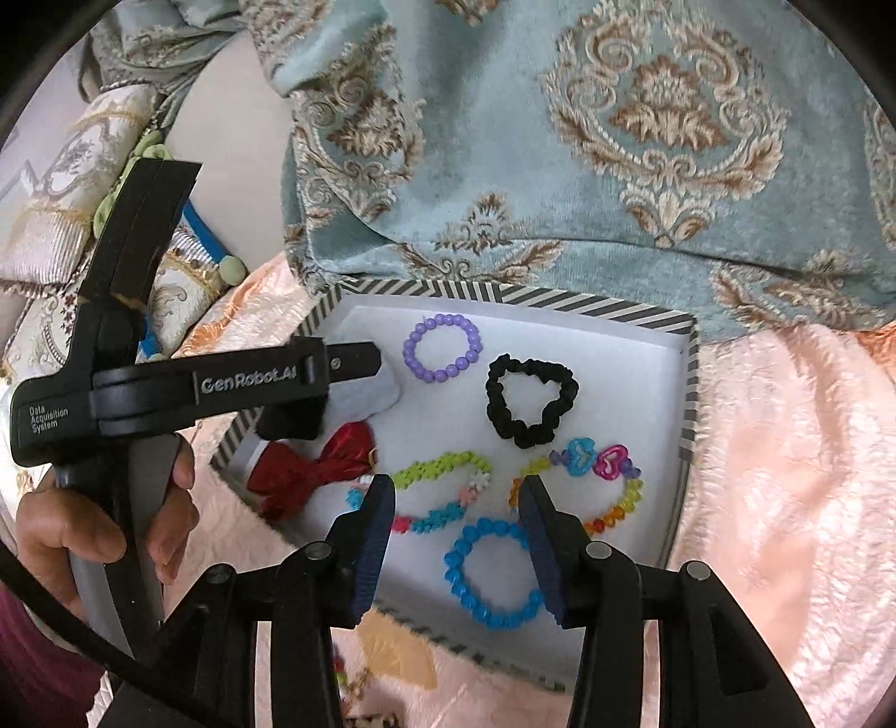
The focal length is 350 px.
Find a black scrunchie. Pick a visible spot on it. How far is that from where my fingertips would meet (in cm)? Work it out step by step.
Where the fingertips would meet: pixel (454, 492), depth ≈ 12.9 cm
Black scrunchie: pixel (527, 435), depth ≈ 20.8 cm
Ahead = object depth - fingertip depth = 20.8 - 12.9 = 7.9 cm
Right of the fingertips ≈ 4.5 cm
Down from the fingertips ≈ -1.3 cm
Distance = sqrt(ahead^2 + right^2 + down^2) = sqrt(7.9^2 + 4.5^2 + (-1.3)^2) = 9.2 cm
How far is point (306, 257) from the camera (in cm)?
42.1
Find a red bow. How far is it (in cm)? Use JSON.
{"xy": [284, 476], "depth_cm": 22.8}
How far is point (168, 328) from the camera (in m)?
0.55
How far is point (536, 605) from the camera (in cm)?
15.2
